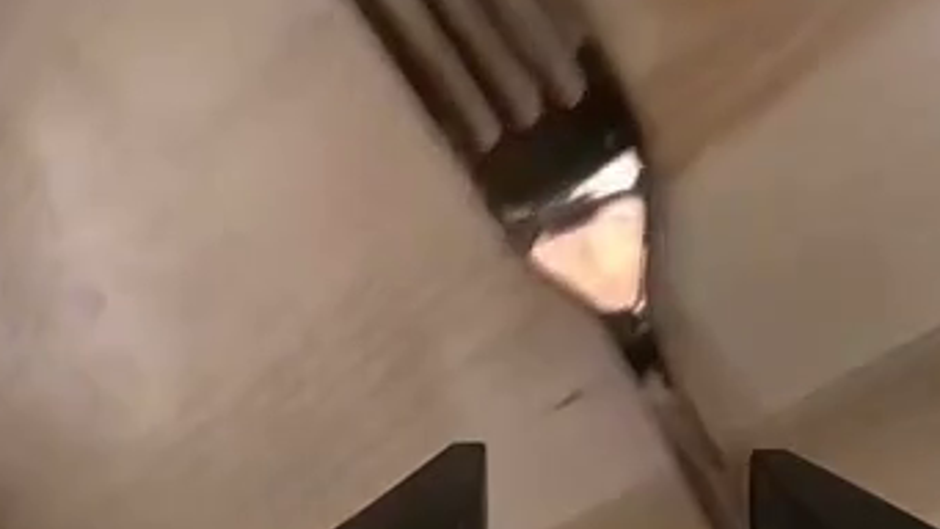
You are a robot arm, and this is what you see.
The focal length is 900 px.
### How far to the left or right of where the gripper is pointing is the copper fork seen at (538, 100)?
Left 1.0 cm

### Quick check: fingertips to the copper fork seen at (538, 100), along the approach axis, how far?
2.2 cm

